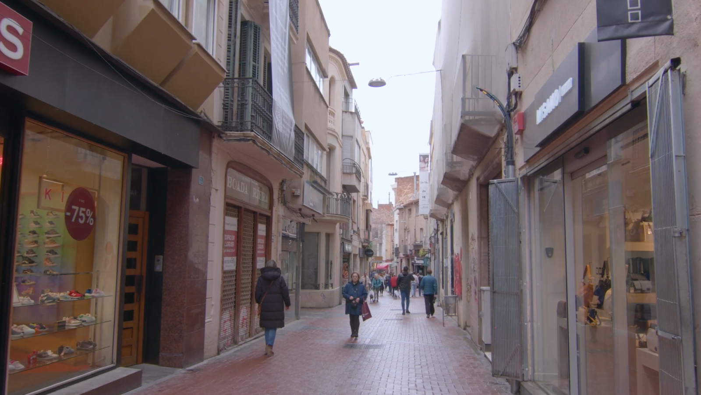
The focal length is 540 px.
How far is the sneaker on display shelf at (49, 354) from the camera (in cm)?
623.0
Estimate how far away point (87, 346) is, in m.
6.977
